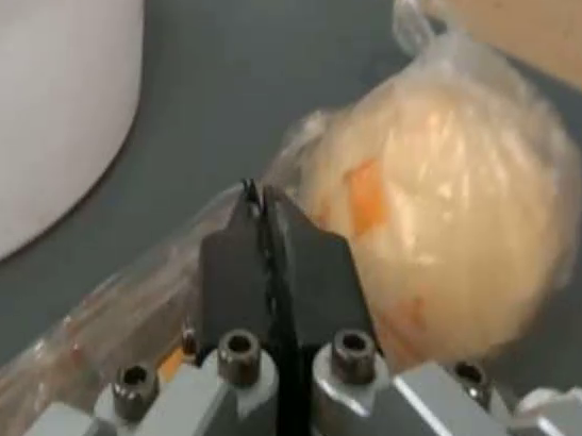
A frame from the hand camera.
Prompt: Is the point at (154, 255) more than 300 mm from where the picture was taken? Yes or no?
Response: no

Prompt: Compare the point at (115, 215) with the point at (287, 334): which one is closer to the camera?
Response: For the point at (115, 215) versus the point at (287, 334), closer to the camera is the point at (287, 334).

Prompt: Is the point at (46, 247) farther from the camera than the point at (57, 82), or is it the other way around?
Response: Of the point at (46, 247) and the point at (57, 82), the one farther from the camera is the point at (46, 247).

Prompt: Looking at this photo, is the point at (21, 340) or the point at (367, 376) farther from where the picture was taken?
Response: From the camera's viewpoint, the farther of the point at (21, 340) and the point at (367, 376) is the point at (21, 340).

